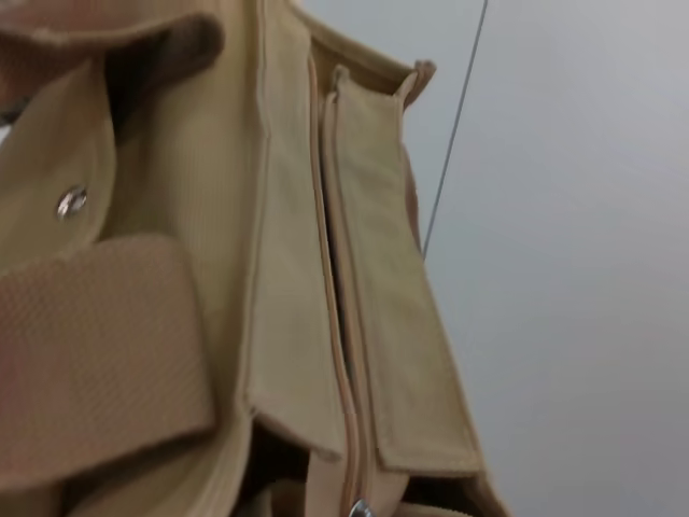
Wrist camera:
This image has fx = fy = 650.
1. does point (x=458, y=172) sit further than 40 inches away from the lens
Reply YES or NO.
NO.
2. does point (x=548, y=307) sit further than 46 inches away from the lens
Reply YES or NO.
NO.
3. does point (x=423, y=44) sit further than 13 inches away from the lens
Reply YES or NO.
YES.
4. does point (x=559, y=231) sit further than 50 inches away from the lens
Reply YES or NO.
NO.
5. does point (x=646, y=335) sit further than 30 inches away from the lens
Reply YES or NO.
NO.
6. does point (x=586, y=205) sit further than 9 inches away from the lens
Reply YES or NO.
YES.
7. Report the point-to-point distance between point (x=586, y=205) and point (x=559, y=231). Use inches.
Around 1.1 inches.
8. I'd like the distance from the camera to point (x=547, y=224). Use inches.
Around 20.6 inches.
